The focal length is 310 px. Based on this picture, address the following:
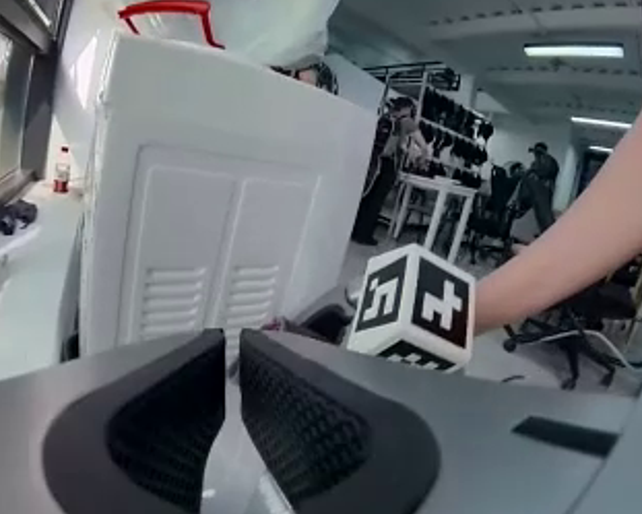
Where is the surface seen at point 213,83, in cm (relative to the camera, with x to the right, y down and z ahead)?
(-7.3, -12.4, 19.1)

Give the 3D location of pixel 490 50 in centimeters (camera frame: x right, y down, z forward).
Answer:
(241.5, -251.4, 351.1)

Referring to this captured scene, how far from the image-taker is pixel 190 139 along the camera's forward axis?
0.199 m

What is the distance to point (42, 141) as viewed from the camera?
0.967 meters

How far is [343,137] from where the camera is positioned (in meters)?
0.299

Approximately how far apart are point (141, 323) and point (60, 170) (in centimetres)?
115.1

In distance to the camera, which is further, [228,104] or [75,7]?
[75,7]

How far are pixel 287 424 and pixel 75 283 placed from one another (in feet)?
2.571

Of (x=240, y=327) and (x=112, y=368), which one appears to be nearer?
(x=112, y=368)

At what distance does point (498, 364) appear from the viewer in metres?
1.645

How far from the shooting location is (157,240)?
0.219 m

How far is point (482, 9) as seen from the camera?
280.8 centimetres

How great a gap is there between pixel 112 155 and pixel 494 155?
594.8cm

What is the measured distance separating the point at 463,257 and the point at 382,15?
3001mm

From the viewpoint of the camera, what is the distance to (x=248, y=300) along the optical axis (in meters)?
0.309

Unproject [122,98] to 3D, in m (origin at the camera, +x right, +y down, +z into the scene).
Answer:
(-0.126, -0.100, 0.156)

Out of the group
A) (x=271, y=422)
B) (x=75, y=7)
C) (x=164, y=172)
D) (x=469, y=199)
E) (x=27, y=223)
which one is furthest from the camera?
(x=469, y=199)

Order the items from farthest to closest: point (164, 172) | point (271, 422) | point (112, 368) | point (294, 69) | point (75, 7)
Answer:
point (75, 7) > point (294, 69) > point (164, 172) > point (271, 422) > point (112, 368)

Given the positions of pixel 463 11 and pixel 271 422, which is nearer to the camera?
pixel 271 422

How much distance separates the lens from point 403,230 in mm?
3960

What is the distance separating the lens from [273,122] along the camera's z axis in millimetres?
239

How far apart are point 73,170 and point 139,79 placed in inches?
48.96

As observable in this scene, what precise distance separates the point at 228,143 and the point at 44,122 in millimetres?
1433
